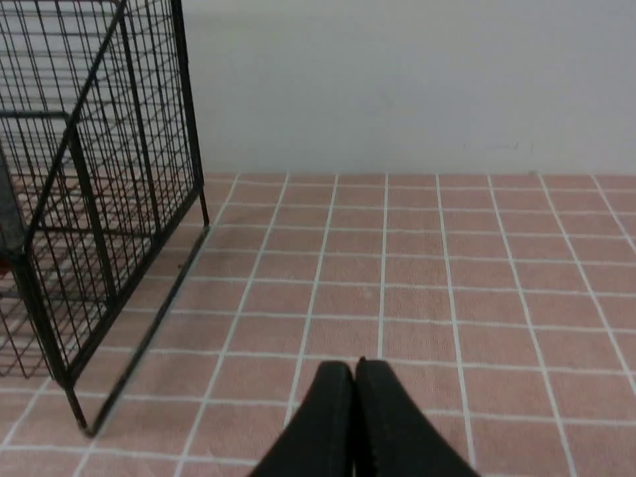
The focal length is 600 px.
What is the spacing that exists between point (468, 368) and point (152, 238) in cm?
23.0

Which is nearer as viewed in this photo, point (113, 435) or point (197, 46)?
point (113, 435)

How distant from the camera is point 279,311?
42.2 centimetres

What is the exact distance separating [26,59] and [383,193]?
0.36 meters

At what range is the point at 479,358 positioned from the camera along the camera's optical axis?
370mm

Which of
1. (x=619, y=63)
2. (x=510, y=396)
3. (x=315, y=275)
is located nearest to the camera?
(x=510, y=396)

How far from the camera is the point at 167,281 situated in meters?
0.46

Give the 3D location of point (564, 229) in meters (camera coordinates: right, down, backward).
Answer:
(0.207, -0.008, -0.502)

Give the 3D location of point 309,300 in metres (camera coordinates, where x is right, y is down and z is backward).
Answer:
(-0.006, 0.045, -0.432)

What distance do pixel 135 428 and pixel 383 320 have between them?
170 millimetres

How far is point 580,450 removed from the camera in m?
0.30

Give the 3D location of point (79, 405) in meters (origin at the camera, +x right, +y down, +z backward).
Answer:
(-0.126, 0.088, -0.322)

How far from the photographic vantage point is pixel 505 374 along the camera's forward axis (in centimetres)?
35.6

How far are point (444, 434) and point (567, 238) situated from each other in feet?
0.80

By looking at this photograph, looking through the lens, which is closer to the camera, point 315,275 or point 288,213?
point 315,275

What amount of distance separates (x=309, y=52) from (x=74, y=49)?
0.21 m

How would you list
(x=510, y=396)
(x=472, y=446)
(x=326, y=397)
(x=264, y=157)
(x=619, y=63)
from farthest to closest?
(x=264, y=157), (x=619, y=63), (x=510, y=396), (x=472, y=446), (x=326, y=397)

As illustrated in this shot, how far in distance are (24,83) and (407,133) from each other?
0.37 metres

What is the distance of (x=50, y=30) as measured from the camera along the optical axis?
0.56 m

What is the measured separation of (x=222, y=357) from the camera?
38.2 cm

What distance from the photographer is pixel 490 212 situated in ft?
1.75

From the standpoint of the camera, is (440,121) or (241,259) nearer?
(241,259)

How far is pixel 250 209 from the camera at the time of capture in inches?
21.95
